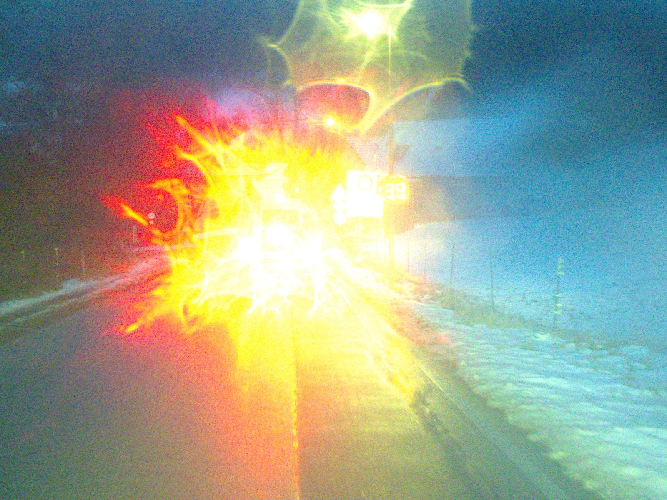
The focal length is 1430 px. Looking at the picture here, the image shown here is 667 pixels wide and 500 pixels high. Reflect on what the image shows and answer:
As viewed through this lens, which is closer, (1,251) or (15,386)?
(15,386)

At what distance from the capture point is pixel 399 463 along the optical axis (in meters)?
8.52

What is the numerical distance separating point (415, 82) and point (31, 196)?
17681 millimetres

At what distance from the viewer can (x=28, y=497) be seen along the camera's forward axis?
7395mm

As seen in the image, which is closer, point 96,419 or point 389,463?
point 389,463

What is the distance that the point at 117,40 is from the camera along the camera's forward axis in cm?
6984

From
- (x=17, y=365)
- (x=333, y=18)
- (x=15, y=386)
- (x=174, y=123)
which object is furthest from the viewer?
(x=174, y=123)

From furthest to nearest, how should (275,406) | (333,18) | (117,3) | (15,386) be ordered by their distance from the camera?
(333,18) > (117,3) > (15,386) > (275,406)

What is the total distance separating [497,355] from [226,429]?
5.86 m

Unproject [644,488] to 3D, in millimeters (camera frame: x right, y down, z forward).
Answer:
(1593, 1218, 7354)

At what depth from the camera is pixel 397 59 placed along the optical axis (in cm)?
4989

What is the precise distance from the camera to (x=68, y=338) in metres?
18.3

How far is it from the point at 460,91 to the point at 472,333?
3266cm

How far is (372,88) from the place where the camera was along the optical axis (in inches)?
1971

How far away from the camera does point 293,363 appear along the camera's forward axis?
14963 mm

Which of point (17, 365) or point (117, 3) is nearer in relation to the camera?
point (17, 365)

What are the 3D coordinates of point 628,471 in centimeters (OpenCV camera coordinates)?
(161, 121, 784)

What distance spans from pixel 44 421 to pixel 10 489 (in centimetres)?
270

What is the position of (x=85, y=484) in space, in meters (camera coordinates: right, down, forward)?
(-1.33, 1.25, 7.64)

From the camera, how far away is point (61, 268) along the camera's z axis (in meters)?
44.1

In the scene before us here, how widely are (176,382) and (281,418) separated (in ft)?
9.01

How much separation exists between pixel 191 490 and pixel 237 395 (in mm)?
4210

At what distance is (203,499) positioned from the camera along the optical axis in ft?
24.0
